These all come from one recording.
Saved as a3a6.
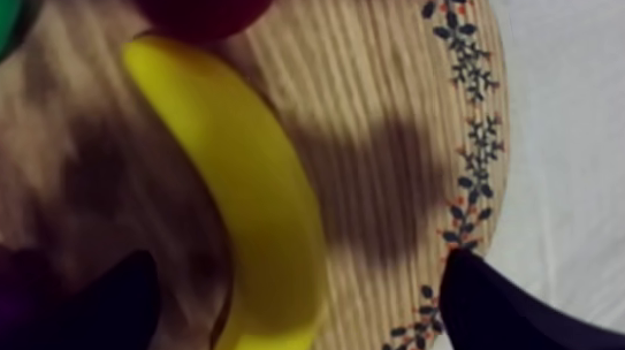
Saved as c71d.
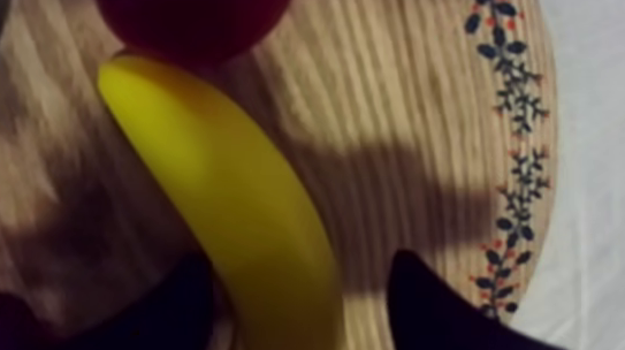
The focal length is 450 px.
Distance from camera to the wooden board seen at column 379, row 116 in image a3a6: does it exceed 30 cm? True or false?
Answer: False
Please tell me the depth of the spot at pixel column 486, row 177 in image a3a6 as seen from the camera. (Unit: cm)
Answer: About 17.9 cm
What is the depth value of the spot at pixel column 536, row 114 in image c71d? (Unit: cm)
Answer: About 14.0 cm
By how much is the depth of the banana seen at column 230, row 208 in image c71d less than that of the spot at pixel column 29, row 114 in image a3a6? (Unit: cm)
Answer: 3.5 cm
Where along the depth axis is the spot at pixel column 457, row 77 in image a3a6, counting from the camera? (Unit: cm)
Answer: About 16.6 cm
